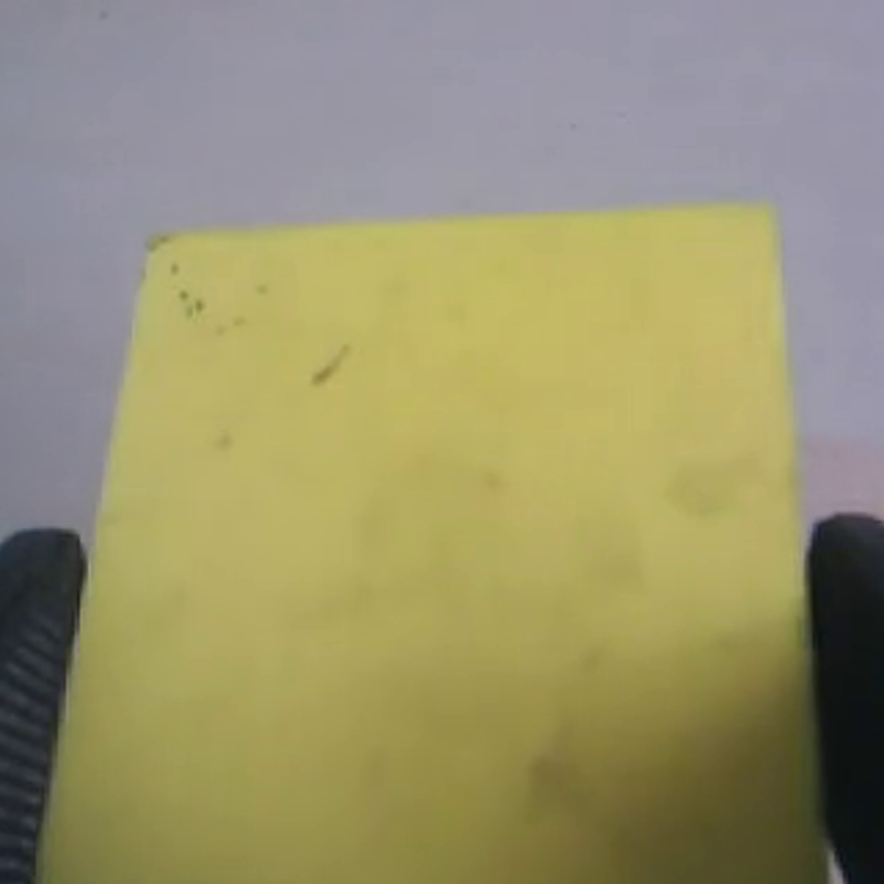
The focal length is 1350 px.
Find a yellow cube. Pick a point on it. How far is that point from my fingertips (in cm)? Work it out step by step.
Where the fingertips would meet: at (445, 629), depth ~ 12.0 cm
Yellow cube: at (450, 590), depth ~ 10.8 cm
Forward = object depth - fingertip depth = 10.8 - 12.0 = -1.2 cm
Right of the fingertips ~ 0.0 cm
Down from the fingertips ~ -0.7 cm
Total distance = sqrt(forward**2 + right**2 + down**2) = sqrt((-1.2)**2 + 0.0**2 + (-0.7)**2) = 1.4 cm
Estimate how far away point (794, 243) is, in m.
0.350
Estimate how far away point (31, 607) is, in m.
0.103
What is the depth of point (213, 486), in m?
0.116
